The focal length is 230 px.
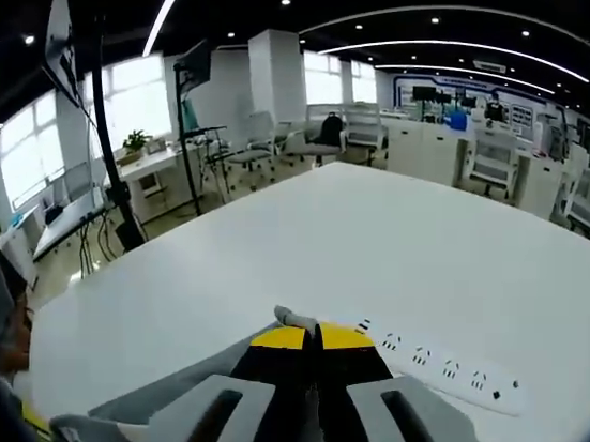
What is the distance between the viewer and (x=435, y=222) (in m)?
0.44

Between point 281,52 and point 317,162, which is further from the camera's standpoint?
point 281,52

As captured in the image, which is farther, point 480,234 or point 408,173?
point 408,173

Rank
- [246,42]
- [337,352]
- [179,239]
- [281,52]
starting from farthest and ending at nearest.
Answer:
[246,42] > [281,52] > [179,239] > [337,352]

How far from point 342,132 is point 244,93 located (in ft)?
10.14

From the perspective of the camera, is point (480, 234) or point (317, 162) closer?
point (480, 234)

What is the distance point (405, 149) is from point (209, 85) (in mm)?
3794

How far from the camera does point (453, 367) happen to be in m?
0.17

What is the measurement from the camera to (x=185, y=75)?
4.300 ft

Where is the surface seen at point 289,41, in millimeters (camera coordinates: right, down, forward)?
(-153, -3424, 3317)

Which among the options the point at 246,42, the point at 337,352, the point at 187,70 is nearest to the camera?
the point at 337,352

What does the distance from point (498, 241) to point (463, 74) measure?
6.78 metres

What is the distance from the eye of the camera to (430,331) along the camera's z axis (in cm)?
22.3

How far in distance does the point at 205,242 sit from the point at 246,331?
0.26 m

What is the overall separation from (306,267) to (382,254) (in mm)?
134

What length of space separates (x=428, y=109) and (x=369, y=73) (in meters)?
2.29

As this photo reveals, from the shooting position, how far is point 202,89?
11.922ft

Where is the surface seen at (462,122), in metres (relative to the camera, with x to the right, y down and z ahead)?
(2.056, -1.245, 2.057)

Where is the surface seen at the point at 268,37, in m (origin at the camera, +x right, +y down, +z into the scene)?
(-0.526, -3.260, 3.047)

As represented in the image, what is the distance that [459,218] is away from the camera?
1.437 ft

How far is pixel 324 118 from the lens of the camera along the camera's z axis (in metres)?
2.51

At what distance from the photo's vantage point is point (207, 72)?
1.20m

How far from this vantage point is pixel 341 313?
0.910 feet
